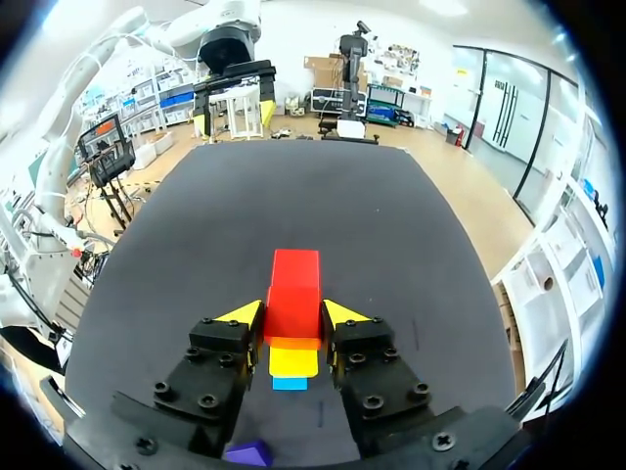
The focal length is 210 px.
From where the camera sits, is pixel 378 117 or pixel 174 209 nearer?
pixel 174 209

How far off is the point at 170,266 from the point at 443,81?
5247 millimetres

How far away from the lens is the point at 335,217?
33.3cm

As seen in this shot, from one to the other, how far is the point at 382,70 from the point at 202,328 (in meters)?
4.496

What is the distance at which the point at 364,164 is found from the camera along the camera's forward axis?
47.2 centimetres

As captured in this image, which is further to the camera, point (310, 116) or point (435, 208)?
point (310, 116)

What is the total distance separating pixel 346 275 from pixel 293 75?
160.21 inches

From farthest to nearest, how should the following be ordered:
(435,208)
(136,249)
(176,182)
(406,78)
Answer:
(406,78), (176,182), (435,208), (136,249)

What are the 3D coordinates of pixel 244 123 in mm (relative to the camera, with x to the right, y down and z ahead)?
(-854, -1595, 2784)

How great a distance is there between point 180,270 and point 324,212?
0.243 metres

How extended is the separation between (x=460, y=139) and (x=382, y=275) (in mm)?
4483

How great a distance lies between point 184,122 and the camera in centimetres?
353.1

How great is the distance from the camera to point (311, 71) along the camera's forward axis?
9.922 feet

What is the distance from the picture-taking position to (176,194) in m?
0.393

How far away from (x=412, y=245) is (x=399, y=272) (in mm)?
61

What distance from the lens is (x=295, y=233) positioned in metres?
0.309

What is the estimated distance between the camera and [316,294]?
0.349 feet

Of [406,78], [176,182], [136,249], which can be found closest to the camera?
[136,249]

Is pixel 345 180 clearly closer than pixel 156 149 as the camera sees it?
Yes

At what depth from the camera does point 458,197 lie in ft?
5.660

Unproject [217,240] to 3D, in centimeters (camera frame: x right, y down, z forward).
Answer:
(-12.6, 1.8, 29.9)

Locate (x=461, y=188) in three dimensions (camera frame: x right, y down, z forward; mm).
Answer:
(1887, -471, 1854)

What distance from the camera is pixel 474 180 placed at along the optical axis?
203.4 cm
